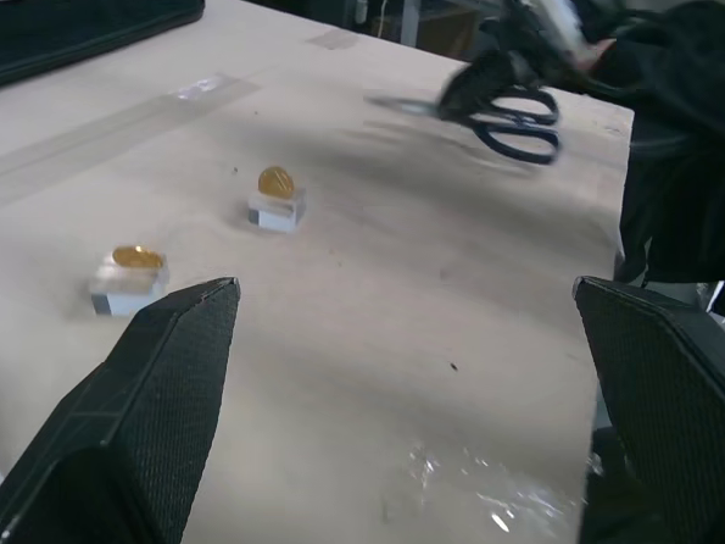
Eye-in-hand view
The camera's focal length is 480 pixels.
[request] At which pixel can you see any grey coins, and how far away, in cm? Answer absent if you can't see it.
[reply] absent
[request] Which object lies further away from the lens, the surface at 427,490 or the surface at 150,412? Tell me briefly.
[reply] The surface at 427,490, I'd say.
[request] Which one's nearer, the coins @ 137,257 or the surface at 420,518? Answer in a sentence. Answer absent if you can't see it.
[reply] The surface at 420,518 is nearer the lens.
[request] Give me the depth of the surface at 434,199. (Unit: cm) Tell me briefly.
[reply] Roughly 35.4 cm from the viewpoint.
